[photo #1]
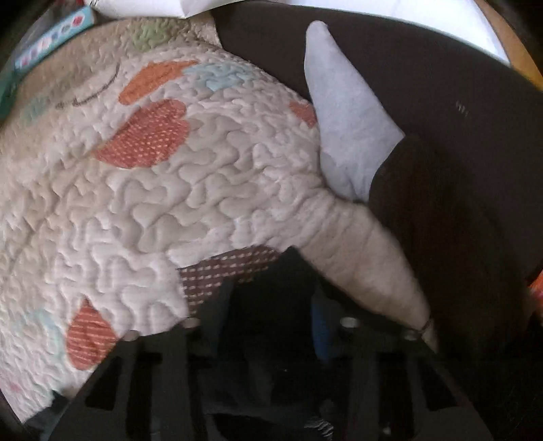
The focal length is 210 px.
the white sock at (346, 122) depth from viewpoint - 17.3 cm
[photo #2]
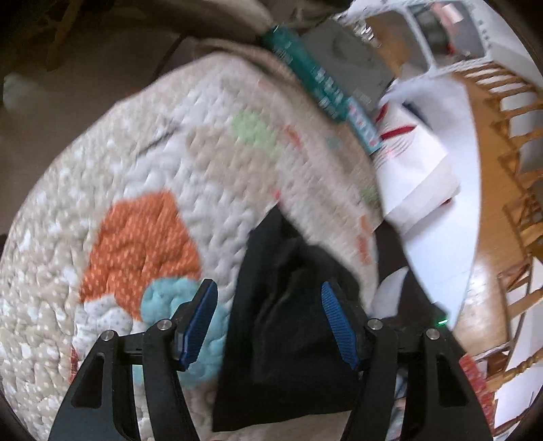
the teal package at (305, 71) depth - 41.5 cm
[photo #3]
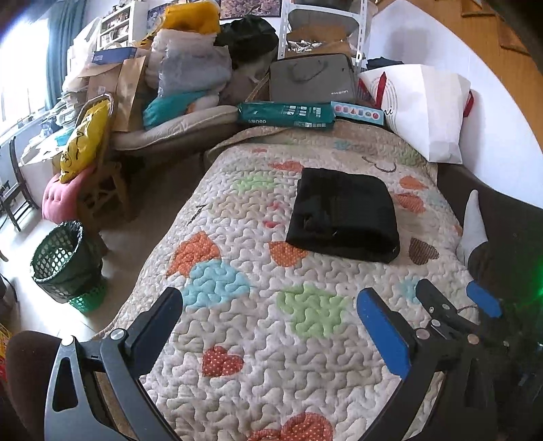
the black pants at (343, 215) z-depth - 32.4 cm
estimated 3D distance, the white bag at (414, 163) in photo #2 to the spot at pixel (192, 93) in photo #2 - 68.7 cm
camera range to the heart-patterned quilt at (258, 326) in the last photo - 23.3 cm
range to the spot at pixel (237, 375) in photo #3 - 18.5 cm
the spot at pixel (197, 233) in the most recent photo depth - 34.8 cm
